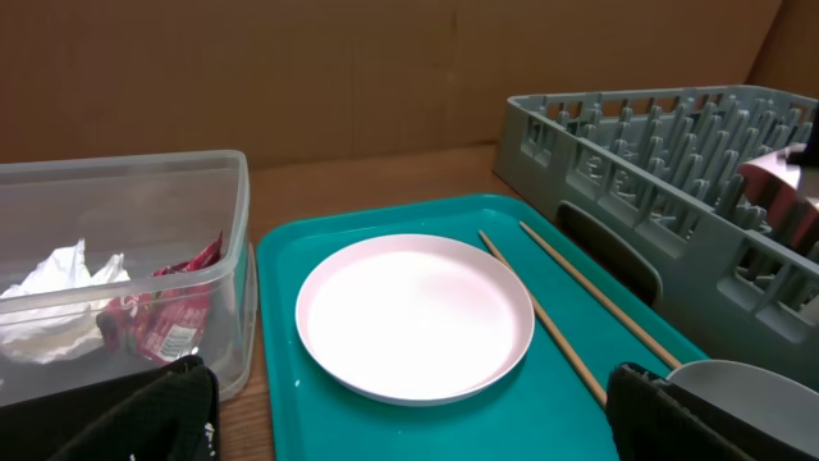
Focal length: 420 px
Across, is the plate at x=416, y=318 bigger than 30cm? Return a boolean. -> false
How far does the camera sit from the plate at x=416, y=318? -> 33.9cm, roughly.
